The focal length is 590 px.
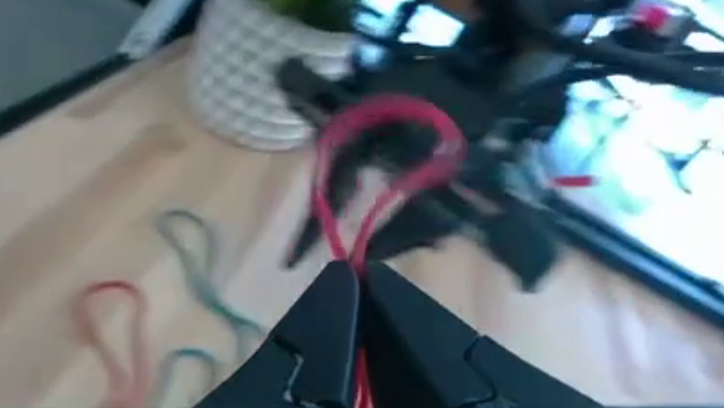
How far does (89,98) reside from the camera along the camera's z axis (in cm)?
46.3

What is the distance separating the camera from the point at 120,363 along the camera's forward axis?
305 millimetres

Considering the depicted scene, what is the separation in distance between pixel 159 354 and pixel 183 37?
401 millimetres

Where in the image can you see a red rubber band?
(376, 159)

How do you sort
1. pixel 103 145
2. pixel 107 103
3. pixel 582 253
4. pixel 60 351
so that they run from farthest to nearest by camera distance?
pixel 582 253 → pixel 107 103 → pixel 103 145 → pixel 60 351

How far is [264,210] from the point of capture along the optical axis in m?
0.464

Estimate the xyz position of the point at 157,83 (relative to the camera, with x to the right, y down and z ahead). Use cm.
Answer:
(-18.8, -11.1, 52.8)

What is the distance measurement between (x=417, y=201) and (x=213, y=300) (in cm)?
14.8

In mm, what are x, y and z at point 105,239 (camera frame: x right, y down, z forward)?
(-163, 22, 362)

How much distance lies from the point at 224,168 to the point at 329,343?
1.390 ft

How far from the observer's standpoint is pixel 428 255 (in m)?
0.531

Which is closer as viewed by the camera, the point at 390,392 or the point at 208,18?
the point at 390,392

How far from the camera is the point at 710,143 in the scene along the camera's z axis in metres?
4.132

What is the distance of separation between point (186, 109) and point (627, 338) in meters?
0.468

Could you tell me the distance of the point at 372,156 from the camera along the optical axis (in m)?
0.328

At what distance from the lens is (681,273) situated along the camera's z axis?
729mm

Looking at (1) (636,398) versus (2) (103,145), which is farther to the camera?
(1) (636,398)

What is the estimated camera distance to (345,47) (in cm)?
49.5
